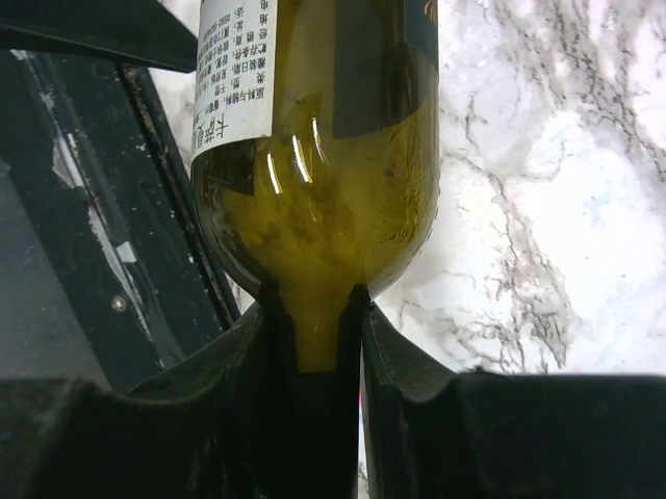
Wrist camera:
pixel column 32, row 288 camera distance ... 13 inches.
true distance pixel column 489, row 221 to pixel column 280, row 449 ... 8 inches.
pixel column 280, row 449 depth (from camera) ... 4 inches.
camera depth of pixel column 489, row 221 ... 10 inches.
